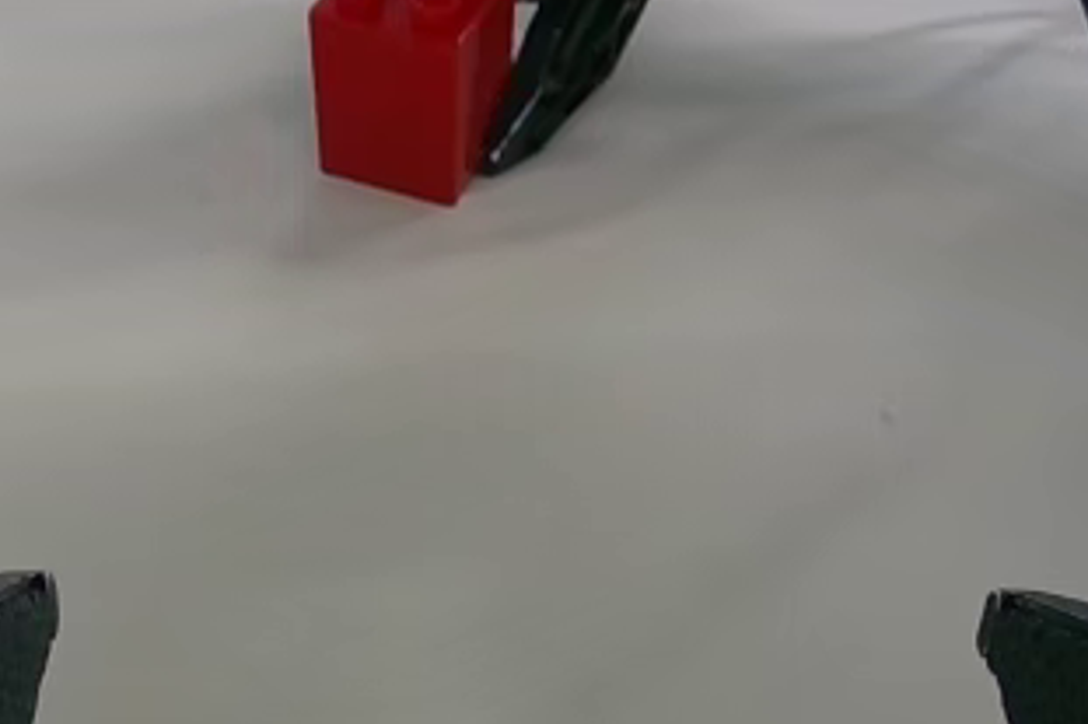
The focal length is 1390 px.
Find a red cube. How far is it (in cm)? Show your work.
Pixel: (414, 29)
Opposite edges: (313, 43), (504, 83)
Span in pixels = √((504 - 313)² + (83 - 43)²) = 195 px
True span ≈ 4.1 cm
Depth = focal length × true span / span in pixels = 1390 × 4.1 / 195 = 29.2 cm
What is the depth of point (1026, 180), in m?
0.32
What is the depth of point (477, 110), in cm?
28.7
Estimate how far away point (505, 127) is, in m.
0.30
